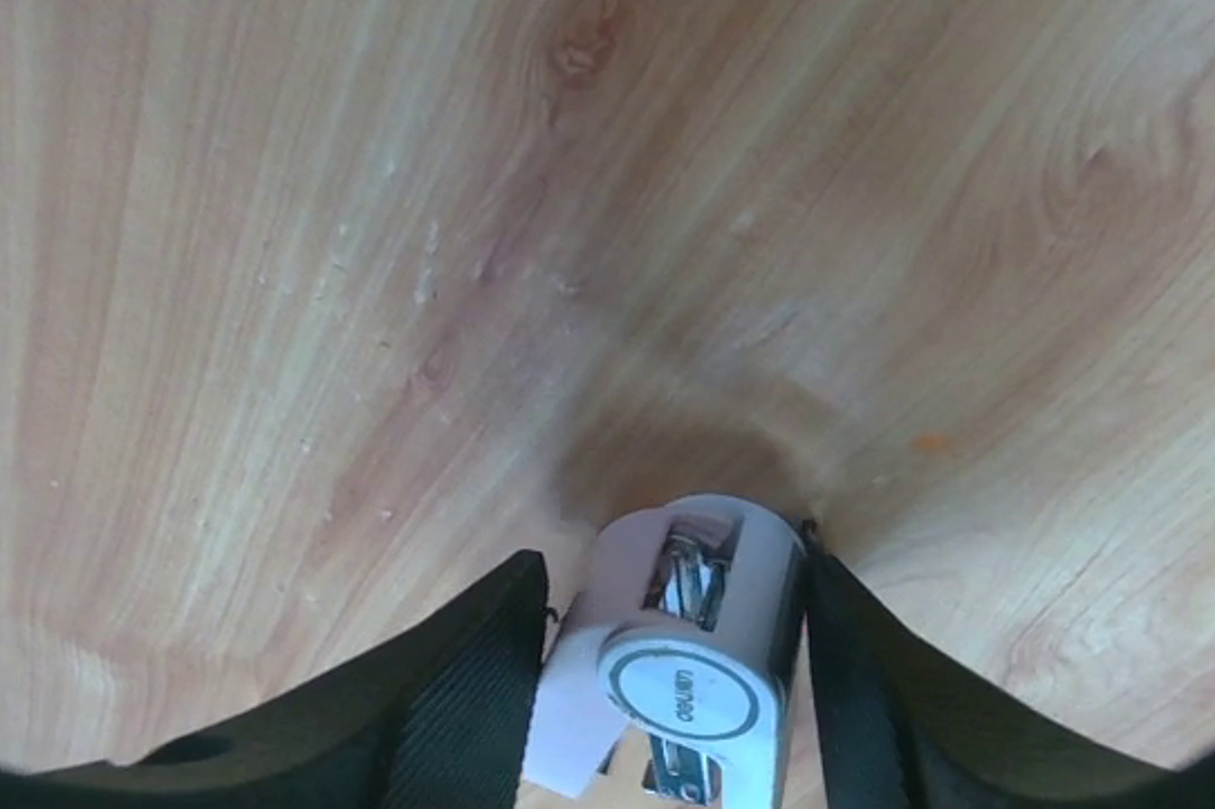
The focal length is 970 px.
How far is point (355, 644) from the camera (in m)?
0.20
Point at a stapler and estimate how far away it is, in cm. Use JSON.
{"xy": [678, 633], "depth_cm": 12.6}
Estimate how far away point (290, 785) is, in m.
0.06
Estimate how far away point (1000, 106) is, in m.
0.10
